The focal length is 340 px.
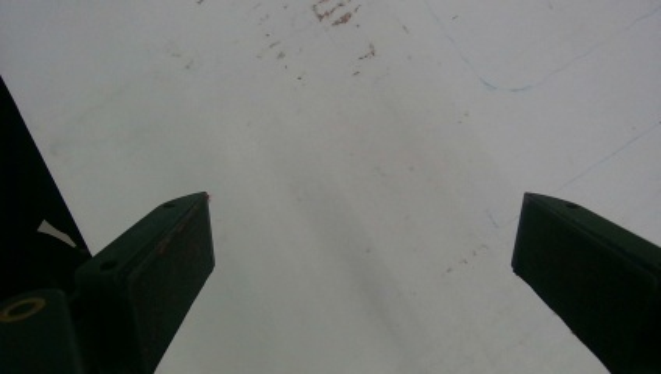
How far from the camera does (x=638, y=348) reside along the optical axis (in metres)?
0.062

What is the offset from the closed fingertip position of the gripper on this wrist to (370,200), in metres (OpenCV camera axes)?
(0.019, 0.003, 0.126)

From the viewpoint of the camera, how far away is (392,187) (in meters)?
0.240

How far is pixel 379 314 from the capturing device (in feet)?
0.752

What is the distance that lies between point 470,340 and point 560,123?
16.9 cm

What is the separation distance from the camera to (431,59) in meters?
0.252

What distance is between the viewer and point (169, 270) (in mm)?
71

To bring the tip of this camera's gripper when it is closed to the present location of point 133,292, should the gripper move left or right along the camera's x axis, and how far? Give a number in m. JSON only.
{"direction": "left", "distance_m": 0.043}

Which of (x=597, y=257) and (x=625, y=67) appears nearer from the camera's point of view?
(x=597, y=257)

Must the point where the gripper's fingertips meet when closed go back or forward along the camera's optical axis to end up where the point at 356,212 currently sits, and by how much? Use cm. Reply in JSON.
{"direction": "forward", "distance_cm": 12.5}

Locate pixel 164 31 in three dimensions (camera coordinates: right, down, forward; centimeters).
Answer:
(-12.4, -11.6, 25.2)

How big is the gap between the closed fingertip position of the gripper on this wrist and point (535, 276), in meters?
0.054

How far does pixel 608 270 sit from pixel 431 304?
176 millimetres

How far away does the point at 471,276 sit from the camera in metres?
0.233

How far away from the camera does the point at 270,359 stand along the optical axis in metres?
0.225

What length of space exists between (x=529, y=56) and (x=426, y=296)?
194mm

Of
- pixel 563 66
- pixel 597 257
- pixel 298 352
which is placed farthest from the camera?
pixel 563 66

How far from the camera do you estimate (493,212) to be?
238mm

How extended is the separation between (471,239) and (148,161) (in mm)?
234

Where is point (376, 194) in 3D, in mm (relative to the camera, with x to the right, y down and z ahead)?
(33, 5, 239)

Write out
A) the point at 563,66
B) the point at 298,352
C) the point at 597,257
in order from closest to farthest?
the point at 597,257 < the point at 298,352 < the point at 563,66

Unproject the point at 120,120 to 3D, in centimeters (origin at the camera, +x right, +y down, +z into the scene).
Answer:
(-15.1, -4.8, 24.4)

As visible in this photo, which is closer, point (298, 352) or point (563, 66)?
point (298, 352)

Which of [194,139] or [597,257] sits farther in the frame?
[194,139]

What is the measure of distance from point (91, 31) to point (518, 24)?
323 mm

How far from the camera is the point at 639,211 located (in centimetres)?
23.9

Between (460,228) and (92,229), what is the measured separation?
0.257 meters
